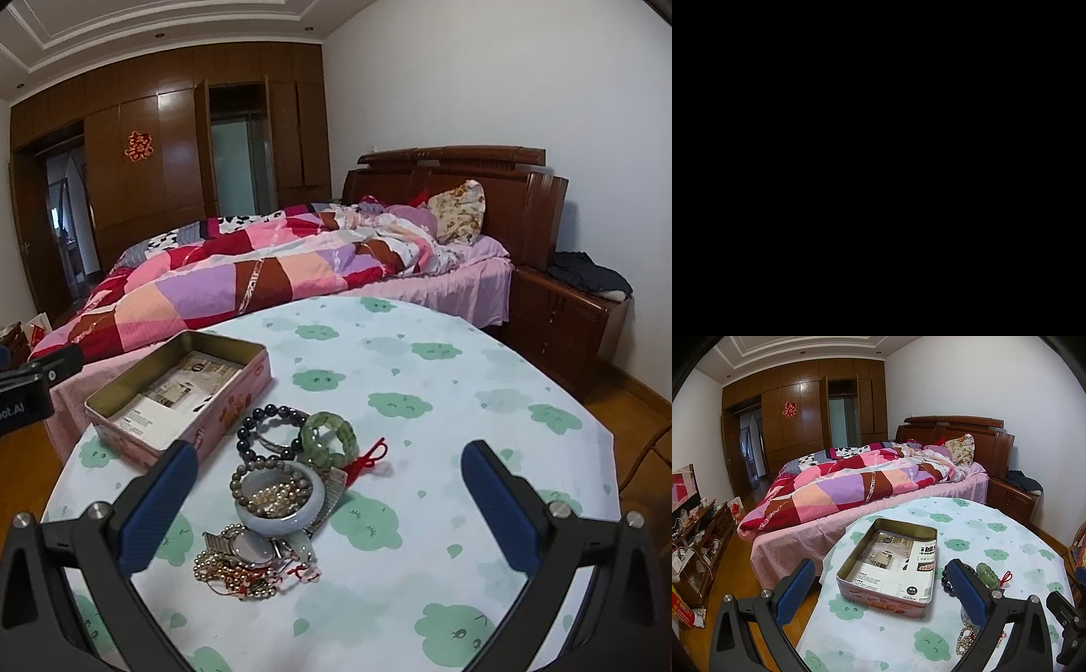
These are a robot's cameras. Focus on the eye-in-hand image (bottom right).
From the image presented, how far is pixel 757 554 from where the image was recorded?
0.607m

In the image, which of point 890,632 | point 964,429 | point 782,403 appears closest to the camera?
point 890,632

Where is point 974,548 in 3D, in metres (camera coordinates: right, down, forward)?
(0.229, 0.084, 0.332)

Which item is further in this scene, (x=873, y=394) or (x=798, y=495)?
(x=873, y=394)

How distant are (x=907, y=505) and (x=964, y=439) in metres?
1.426

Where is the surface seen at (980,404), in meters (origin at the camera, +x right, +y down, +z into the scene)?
(1.186, -1.303, 1.273)

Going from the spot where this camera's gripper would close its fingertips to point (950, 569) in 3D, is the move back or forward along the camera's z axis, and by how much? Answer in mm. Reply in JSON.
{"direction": "back", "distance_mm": 27}

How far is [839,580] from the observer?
22.3 centimetres

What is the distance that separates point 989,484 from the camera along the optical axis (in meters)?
1.252

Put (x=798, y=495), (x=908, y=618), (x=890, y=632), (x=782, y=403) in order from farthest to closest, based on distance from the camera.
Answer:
1. (x=782, y=403)
2. (x=798, y=495)
3. (x=908, y=618)
4. (x=890, y=632)

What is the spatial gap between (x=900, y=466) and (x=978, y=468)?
0.857 meters

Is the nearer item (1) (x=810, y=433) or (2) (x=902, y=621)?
(2) (x=902, y=621)

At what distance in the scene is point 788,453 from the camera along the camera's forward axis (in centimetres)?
255.1

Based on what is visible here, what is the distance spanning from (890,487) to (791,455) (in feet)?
8.630

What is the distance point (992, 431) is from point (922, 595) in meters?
1.753

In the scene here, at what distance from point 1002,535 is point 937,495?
0.704m

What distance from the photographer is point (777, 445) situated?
2366 mm

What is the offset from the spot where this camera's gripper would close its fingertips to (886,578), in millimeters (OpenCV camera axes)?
(11, 86, 151)

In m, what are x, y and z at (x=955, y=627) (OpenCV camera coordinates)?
(0.118, 0.178, 0.182)

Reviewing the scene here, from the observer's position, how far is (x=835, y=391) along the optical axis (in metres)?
2.678

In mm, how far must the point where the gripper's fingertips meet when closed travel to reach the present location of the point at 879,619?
149

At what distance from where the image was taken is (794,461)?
1663mm

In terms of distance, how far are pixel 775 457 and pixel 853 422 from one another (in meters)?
1.841

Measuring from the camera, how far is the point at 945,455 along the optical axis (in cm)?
139.0

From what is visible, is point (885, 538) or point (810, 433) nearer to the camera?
point (885, 538)

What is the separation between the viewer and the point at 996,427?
1141 millimetres

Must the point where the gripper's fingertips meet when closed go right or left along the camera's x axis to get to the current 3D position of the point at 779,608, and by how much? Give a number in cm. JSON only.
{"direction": "left", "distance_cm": 5.0}
